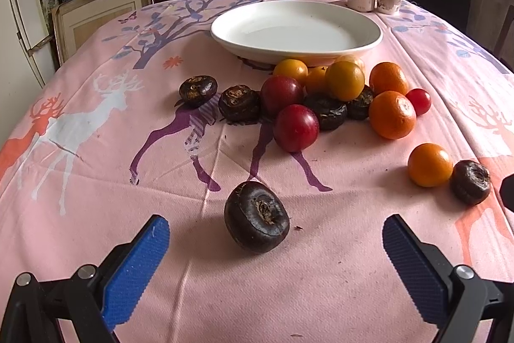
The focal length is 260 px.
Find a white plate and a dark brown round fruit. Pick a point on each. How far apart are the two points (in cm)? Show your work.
White plate: at (268, 32), depth: about 39.5 cm
Dark brown round fruit: at (256, 217), depth: about 14.7 cm
Gap in the image plane: about 22.5 cm
Depth gap = 39.5 - 14.7 = 24.8 cm
Distance = sqrt(gap in the image plane^2 + depth gap^2) = sqrt(22.5^2 + 24.8^2) = 33.5 cm
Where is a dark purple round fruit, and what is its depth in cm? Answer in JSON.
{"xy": [197, 89], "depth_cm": 26.0}
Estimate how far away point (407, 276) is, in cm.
8.0
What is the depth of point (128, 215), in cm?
17.6
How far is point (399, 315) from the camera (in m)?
0.116
